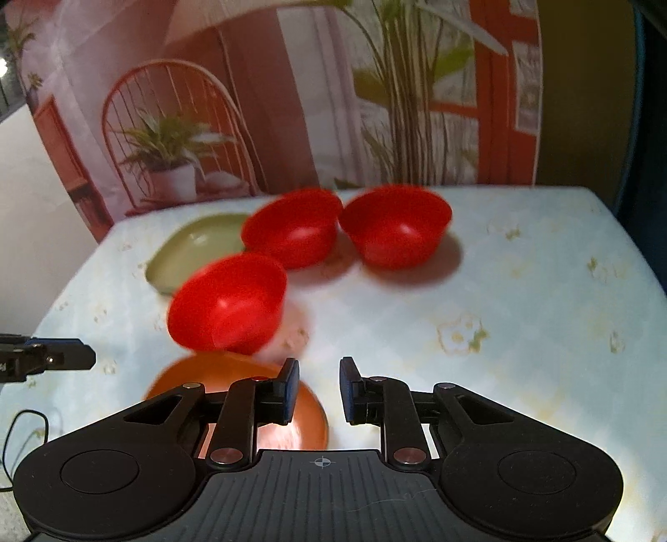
### How much depth separates the surface at 185,431 from the surface at 344,55? I need it in inches. Round it.
12 inches.

### How long would a straight line from the surface at 283,396 to the surface at 411,66 be? I need it in inches. Round it.
19 inches.

### From this vantage point, how far off is the surface at 411,66? I need it in inches. Round it.
14 inches.

### What's the range from the camera to the surface at 283,396? I need it in inches. Round it.
4 inches.

### Taking 15 inches as the threshold, is the surface at 90,104 beyond it from the camera? Answer yes or no.
Yes.

### Which lies at the greater depth: the surface at 278,117 or the surface at 428,209?
The surface at 278,117.

